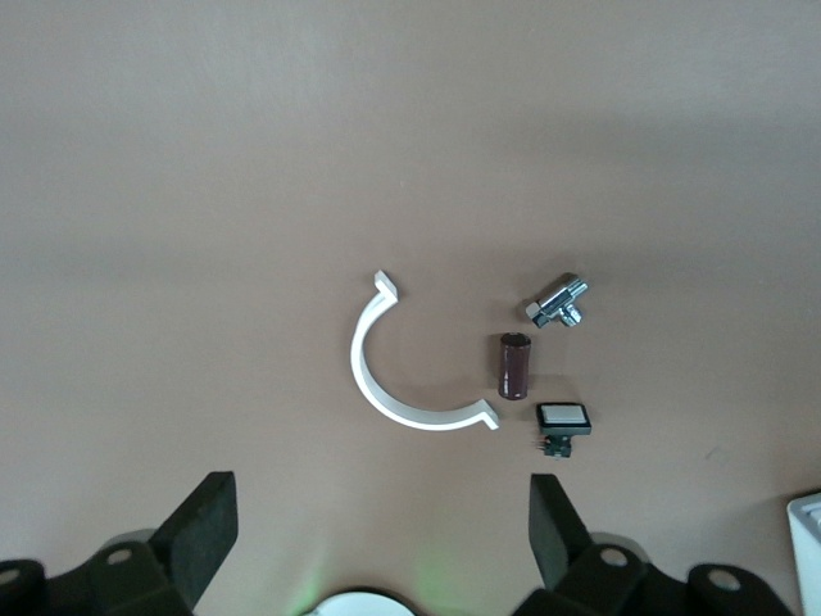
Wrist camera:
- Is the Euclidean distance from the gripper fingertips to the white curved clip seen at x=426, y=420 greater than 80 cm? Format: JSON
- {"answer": false}
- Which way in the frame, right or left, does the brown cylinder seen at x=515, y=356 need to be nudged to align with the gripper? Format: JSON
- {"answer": "left"}
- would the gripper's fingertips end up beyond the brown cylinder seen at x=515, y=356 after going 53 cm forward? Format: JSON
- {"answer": true}
